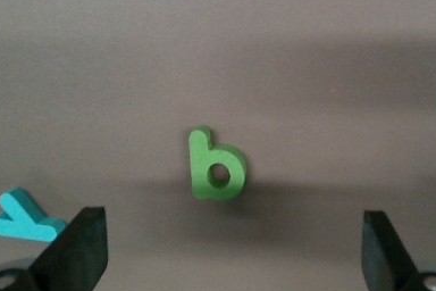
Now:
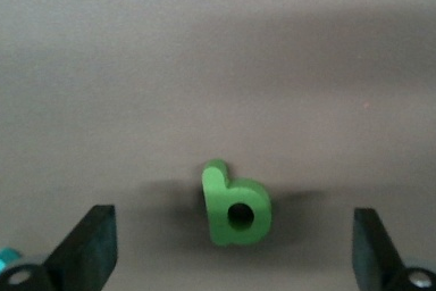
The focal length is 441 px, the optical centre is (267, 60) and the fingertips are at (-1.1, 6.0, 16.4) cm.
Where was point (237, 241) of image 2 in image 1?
[215, 197]
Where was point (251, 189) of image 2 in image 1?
[230, 153]
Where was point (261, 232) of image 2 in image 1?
[235, 191]
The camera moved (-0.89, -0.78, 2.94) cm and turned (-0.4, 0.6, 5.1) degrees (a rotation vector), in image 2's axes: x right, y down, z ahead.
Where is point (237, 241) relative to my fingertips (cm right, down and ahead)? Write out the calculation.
Match in image 1: (215, 197)
Lens distortion: small
Without the rotation = (215, 197) rotated by (0.4, -0.6, -5.1) degrees = (223, 198)
Shift in y = 198 - 241 = -43 px
Pixels from centre = 198 - 60 = 138 px
Depth = (focal length * move down - pixels from centre * move ahead) / shift = (441 * (-0.78) - 138 * 2.94) / (-43) = (-343.98 - 405.72) / (-43) = -749.7 / (-43) = 17.4 cm
Right of the camera = (x - centre x) * depth / focal length = (237 - 267) * 17.4 / 441 = -1.2 cm
Down from the camera = (y - centre y) * depth / focal length = (241 - 60) * 17.4 / 441 = 7.1 cm
From the fingertips = (right, down, depth) - fingertips = (-1.2, 7.1, 17.4) - (-1.1, 6.0, 16.4) = (-0.1, 1.1, 1.0) cm
Between the fingers? maybe
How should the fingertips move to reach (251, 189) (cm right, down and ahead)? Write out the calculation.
Match in image 1: (230, 153)
Lens distortion: small
Without the rotation = (230, 153) rotated by (0.4, -0.6, -5.1) degrees = (234, 153)
Shift in y = 153 - 189 = -36 px
Pixels from centre = 153 - 60 = 93 px
Depth = (focal length * move down - pixels from centre * move ahead) / shift = (441 * (-0.78) - 93 * 2.94) / (-36) = (-343.98 - 273.42) / (-36) = -617.4 / (-36) = 17.1 cm
Right of the camera = (x - centre x) * depth / focal length = (251 - 267) * 17.1 / 441 = -0.6 cm
Down from the camera = (y - centre y) * depth / focal length = (189 - 60) * 17.1 / 441 = 5.0 cm
From the fingertips = (right, down, depth) - fingertips = (-0.6, 5.0, 17.1) - (-1.1, 6.0, 16.4) = (0.5, -1.0, 0.7) cm
Between the fingers? maybe
